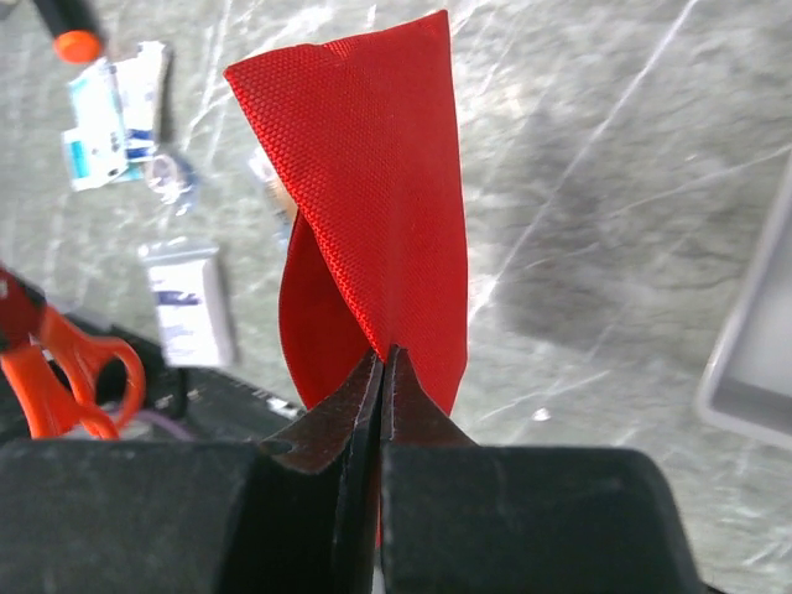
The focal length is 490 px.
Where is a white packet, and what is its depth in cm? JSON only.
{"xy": [182, 266], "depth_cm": 42.2}
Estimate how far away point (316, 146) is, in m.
0.112
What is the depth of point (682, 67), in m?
0.256
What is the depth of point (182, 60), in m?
0.401
